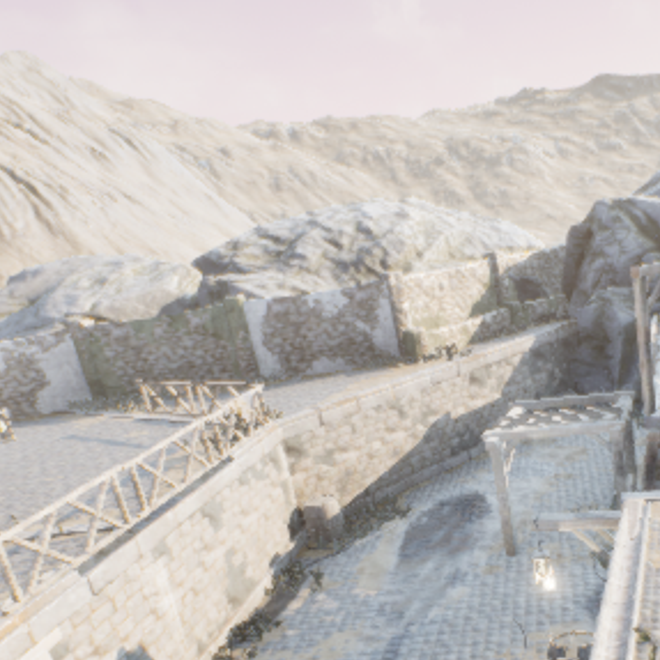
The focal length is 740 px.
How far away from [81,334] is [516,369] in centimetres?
1668

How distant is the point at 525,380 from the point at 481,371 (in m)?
2.59

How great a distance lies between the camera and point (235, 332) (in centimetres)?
2965

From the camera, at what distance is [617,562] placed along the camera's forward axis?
8.09m

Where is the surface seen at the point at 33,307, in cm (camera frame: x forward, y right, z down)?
(3555, -1207, -45)

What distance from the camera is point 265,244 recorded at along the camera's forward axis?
1564 inches

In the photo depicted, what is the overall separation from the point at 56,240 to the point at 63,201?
6142 millimetres

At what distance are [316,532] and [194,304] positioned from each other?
16.5 metres

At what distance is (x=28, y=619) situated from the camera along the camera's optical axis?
35.3 ft

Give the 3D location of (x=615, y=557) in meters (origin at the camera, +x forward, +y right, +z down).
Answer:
(8.19, 3.45, 2.73)

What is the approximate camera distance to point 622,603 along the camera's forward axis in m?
7.20

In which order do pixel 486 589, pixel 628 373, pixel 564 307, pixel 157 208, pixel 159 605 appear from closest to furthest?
pixel 159 605 < pixel 486 589 < pixel 628 373 < pixel 564 307 < pixel 157 208

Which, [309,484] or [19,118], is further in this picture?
[19,118]

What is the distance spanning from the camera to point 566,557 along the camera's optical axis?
15674mm

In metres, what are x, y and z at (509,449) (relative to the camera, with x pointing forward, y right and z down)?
(16.13, 4.04, 2.68)

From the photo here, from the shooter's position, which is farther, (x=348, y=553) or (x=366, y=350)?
(x=366, y=350)

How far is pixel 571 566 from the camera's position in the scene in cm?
1515

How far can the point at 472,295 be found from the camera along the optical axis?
30.7 metres

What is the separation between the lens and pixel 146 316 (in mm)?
33692

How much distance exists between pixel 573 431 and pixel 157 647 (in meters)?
9.35

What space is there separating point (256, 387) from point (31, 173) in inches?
2026

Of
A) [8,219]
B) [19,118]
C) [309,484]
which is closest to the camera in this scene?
[309,484]

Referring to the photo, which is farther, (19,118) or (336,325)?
(19,118)
